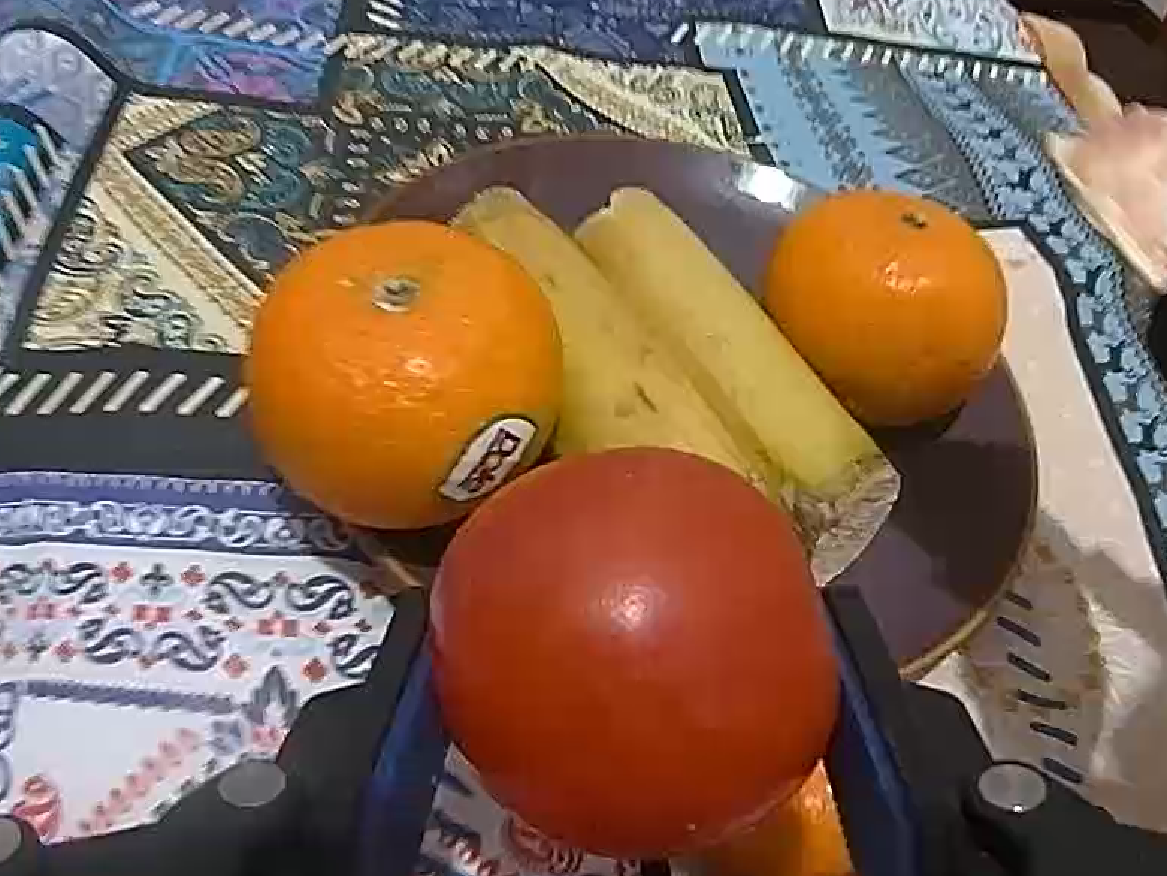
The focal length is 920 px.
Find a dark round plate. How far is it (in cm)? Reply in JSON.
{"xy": [930, 576], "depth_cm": 21.1}
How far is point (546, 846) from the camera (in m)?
0.167
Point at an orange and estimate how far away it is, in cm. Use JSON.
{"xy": [407, 353], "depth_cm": 16.0}
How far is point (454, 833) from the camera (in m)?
0.166
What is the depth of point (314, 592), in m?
0.189
